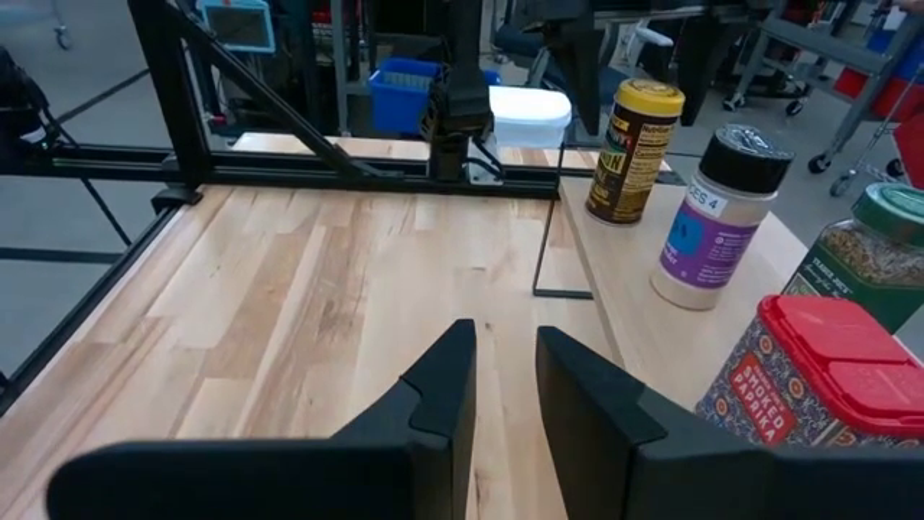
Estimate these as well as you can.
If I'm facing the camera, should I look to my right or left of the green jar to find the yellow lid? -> right
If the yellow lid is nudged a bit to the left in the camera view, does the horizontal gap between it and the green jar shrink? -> no
